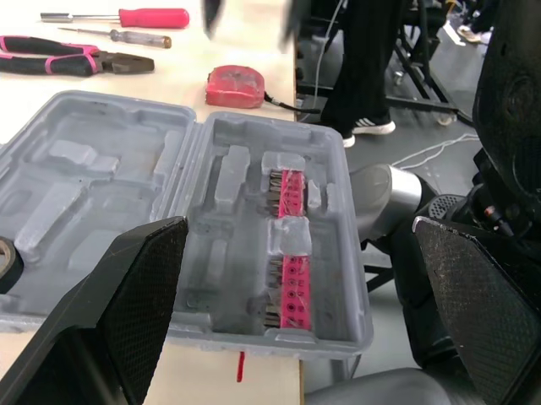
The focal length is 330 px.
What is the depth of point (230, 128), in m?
0.293
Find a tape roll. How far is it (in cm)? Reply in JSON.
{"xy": [12, 266], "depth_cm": 18.0}
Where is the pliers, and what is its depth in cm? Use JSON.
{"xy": [72, 59], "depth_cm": 32.8}
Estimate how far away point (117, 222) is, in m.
0.218
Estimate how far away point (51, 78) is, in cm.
32.7
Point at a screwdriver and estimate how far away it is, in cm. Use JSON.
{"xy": [144, 17], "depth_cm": 42.4}
